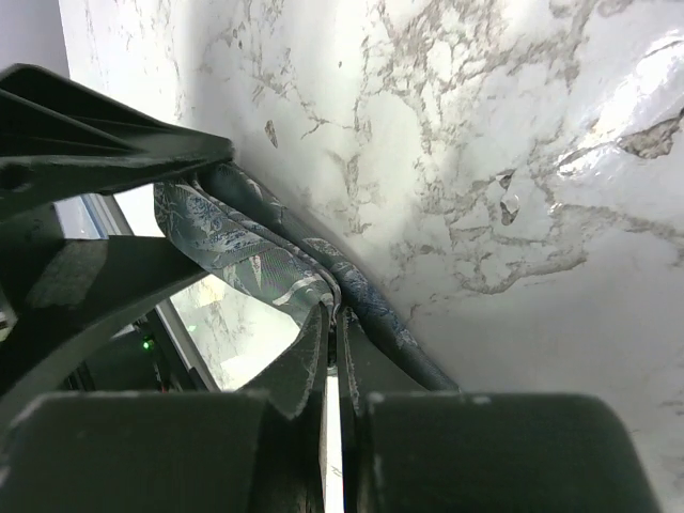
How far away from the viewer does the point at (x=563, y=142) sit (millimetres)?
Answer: 85 millimetres
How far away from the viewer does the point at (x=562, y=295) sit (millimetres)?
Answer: 94 millimetres
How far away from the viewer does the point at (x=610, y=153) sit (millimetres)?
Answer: 79 millimetres
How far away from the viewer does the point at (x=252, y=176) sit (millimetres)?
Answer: 187 millimetres
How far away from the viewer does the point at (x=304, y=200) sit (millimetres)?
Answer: 161 millimetres
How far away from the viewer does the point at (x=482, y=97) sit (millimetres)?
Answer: 96 millimetres
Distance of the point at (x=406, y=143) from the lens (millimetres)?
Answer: 116 millimetres
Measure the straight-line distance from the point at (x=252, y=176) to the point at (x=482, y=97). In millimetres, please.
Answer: 117 millimetres
